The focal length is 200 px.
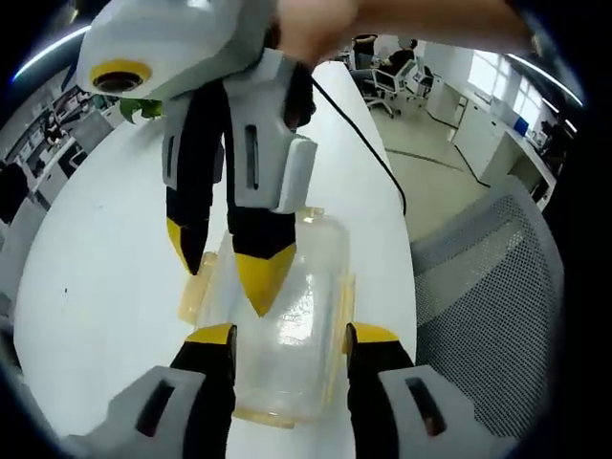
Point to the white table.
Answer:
(105, 239)

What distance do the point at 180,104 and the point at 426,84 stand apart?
12.967 ft

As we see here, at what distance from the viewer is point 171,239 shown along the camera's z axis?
121 millimetres

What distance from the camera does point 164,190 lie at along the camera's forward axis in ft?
1.042

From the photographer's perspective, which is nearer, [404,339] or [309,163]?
[309,163]

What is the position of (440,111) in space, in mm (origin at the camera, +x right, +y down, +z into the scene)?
(2335, -2018, 2376)

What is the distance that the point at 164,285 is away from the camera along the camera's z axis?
0.705ft

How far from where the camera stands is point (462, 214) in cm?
18.4

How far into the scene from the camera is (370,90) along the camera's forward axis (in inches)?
85.94

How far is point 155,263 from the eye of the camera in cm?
23.2

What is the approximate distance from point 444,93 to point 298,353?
12.293 feet

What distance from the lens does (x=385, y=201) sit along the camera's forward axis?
0.978 feet

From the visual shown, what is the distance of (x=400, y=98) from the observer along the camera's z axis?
2862mm

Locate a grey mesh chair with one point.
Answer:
(488, 316)

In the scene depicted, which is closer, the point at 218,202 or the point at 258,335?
the point at 258,335

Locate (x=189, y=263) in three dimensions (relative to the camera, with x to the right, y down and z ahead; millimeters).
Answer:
(-80, 23, 127)

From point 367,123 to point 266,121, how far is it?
48.5 cm

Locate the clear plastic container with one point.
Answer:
[301, 287]

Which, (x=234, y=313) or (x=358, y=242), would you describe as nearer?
(x=234, y=313)

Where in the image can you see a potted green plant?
[143, 108]
